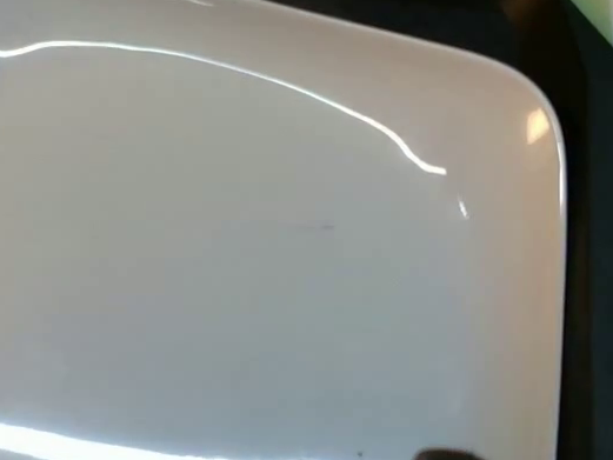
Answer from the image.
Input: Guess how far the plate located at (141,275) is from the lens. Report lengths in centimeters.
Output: The depth is 33.7 centimeters.
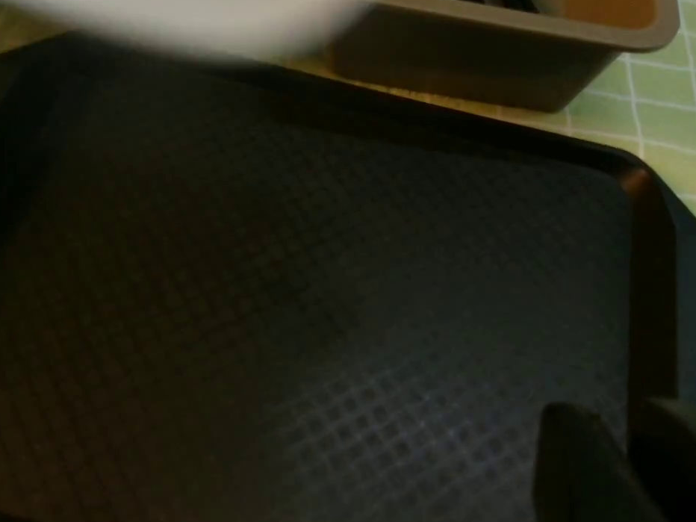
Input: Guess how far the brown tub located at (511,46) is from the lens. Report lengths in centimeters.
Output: The depth is 39.3 centimeters.
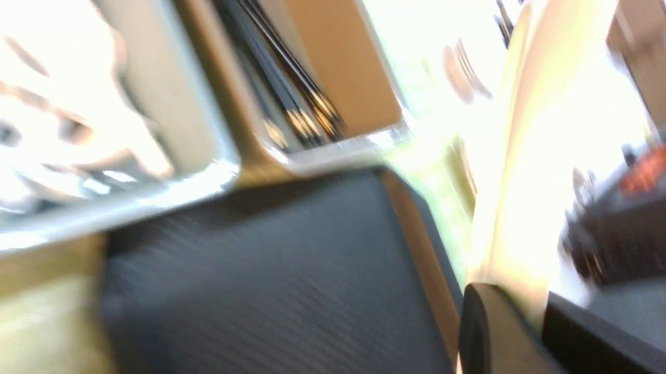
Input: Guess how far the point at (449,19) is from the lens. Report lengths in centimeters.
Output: The depth is 87.2 centimeters.
